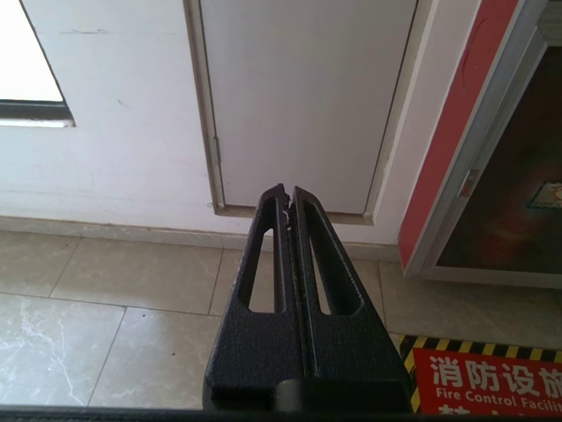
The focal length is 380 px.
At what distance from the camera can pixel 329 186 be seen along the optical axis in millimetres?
1294

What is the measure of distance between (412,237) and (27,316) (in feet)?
4.379

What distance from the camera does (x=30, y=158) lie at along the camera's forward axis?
1.254 m

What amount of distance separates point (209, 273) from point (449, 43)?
1041 mm

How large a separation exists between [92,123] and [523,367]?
5.002ft

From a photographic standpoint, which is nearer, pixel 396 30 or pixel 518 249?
pixel 396 30

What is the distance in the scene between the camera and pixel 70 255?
145.7 centimetres

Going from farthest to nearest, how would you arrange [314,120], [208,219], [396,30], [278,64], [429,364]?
[208,219] > [429,364] > [314,120] > [278,64] > [396,30]

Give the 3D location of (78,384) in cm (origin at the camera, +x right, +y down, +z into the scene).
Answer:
(-62.8, 53.9, 113.0)

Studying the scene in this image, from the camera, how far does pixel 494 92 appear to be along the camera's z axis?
79.4cm

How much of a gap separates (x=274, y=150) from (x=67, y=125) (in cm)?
65.5

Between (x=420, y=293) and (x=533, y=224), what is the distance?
1.487 ft

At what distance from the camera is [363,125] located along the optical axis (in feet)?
3.674

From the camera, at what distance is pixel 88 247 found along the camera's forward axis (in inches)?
58.62

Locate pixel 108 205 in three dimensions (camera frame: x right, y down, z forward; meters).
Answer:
(-0.650, -0.024, 1.390)

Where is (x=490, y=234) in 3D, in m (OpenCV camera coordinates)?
(0.581, 0.063, 1.094)

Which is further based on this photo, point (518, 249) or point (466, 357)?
point (466, 357)

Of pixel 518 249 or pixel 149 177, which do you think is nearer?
pixel 518 249

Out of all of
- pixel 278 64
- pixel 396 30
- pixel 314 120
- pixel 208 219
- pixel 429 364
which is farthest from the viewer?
pixel 208 219

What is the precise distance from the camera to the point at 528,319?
1.320 meters

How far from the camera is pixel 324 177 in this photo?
4.168 feet

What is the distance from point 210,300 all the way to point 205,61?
796 mm

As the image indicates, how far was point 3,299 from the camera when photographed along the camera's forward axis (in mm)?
1321
